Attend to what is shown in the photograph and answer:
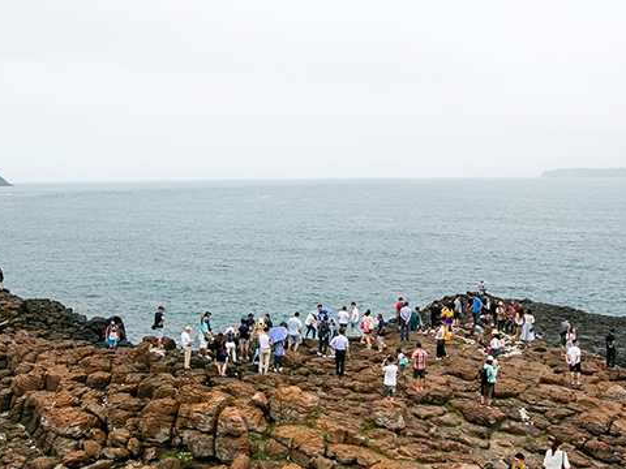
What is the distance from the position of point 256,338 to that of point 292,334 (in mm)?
4829

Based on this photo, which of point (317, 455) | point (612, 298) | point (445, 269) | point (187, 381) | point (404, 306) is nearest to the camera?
point (317, 455)

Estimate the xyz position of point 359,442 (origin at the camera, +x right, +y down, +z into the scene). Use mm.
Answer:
(1387, 6465, 20153)

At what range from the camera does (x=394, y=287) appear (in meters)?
63.0

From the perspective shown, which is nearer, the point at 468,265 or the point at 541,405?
the point at 541,405

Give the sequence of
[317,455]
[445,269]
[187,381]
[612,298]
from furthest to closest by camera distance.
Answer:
[445,269], [612,298], [187,381], [317,455]

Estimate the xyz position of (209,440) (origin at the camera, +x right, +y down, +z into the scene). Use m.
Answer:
(-3.11, 6.23, 19.37)

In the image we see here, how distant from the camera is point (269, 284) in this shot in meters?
63.7

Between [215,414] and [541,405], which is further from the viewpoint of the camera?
[541,405]

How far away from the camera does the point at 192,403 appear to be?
20.5 m

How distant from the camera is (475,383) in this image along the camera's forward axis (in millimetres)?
27119

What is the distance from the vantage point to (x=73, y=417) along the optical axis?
21205 mm

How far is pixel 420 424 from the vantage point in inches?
877

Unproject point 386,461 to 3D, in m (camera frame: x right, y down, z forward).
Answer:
(2.03, 6.45, 18.39)

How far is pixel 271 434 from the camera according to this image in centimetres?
1994

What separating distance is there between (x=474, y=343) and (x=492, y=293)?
26.5 metres

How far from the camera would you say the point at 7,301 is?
45.9 m

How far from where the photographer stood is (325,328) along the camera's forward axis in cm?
3272

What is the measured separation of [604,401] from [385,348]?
11.0 metres

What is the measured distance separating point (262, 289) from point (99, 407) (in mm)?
39047

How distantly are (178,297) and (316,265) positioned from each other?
22.1 metres

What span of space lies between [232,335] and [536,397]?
12751 mm

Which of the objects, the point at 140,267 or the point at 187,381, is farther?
the point at 140,267
